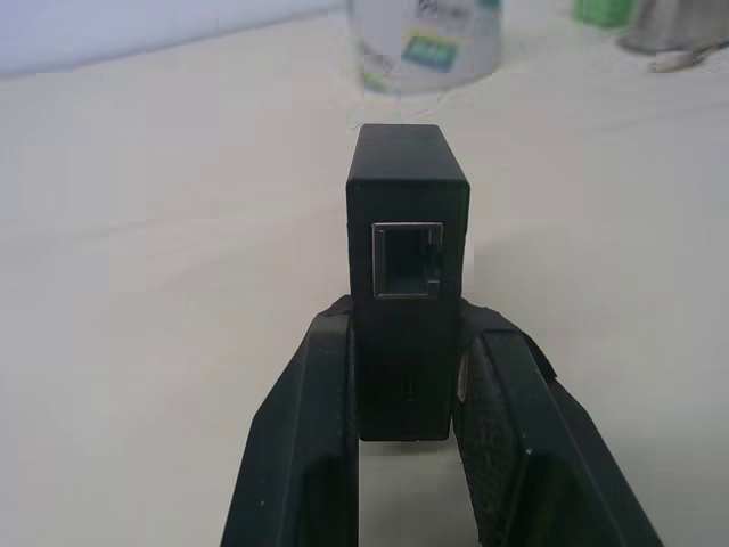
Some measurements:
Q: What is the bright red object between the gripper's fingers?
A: The object between the fingers is black, not bright red.
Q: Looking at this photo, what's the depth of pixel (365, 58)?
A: 28.4 centimetres
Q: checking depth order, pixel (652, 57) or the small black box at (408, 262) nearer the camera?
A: the small black box at (408, 262)
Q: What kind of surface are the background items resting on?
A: They are resting on a plain, pale, whitish surface.
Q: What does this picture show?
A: A dark gripper holds a small black rectangular object with a square metal-rimmed opening above a pale surface, with a few blurry items in the background.
